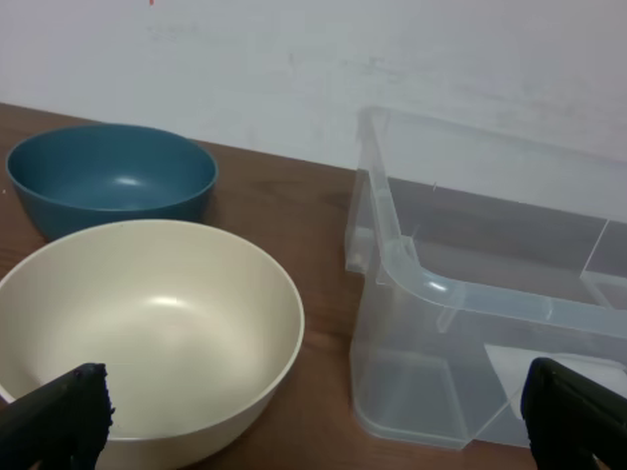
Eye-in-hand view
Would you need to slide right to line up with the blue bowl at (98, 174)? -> no
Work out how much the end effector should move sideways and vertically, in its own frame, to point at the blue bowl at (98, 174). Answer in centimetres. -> left by 20.9 centimetres and down by 6.7 centimetres
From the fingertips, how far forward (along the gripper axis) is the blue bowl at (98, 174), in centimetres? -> 34.1 centimetres
